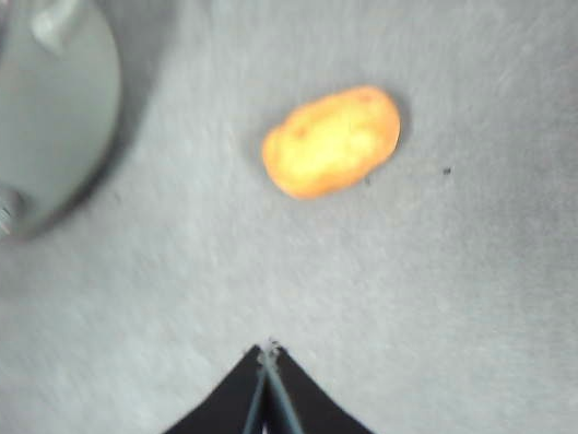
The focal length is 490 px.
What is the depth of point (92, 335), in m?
0.379
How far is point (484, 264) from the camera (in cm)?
32.2
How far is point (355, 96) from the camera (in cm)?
31.7
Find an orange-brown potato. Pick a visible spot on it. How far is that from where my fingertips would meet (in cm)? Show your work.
Where the fingertips would meet: at (271, 355), depth: about 13.4 cm
Orange-brown potato: at (337, 137), depth: about 30.8 cm
Ahead = object depth - fingertip depth = 30.8 - 13.4 = 17.4 cm
Right of the fingertips: about 4.1 cm
Down from the fingertips: about -10.3 cm
Distance = sqrt(ahead^2 + right^2 + down^2) = sqrt(17.4^2 + 4.1^2 + (-10.3)^2) = 20.6 cm
